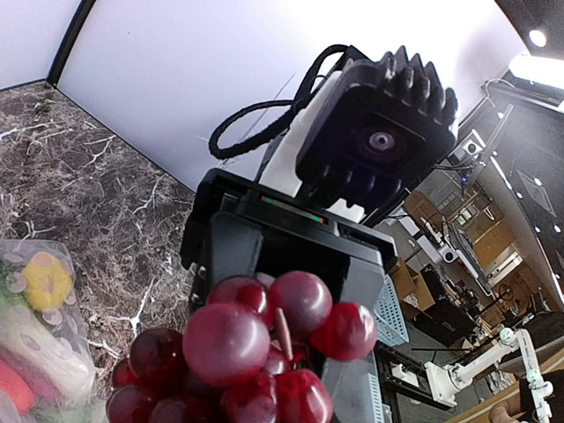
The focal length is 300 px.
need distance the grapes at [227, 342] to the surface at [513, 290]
about 5458 millimeters

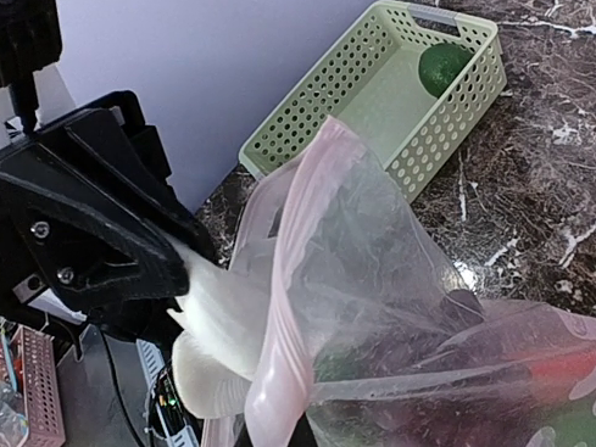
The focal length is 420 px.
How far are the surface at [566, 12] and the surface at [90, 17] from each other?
about 639 millimeters

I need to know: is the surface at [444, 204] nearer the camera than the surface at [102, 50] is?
yes

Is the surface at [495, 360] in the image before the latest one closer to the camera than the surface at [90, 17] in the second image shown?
no

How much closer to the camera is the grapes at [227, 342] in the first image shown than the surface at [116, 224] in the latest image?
44 millimeters

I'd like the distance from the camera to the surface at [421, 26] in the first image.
about 581 millimeters

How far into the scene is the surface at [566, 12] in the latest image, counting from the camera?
about 410 millimeters

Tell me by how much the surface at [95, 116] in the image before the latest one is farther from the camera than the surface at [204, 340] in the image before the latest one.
about 687 millimeters

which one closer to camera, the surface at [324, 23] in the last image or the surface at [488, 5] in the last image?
the surface at [488, 5] in the last image

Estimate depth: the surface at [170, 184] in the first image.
about 719 millimeters

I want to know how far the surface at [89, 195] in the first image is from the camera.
about 513 millimeters

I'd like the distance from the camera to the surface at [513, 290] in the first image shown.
about 3713 millimeters

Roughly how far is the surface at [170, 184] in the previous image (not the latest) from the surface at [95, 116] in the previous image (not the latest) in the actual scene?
about 343 millimeters

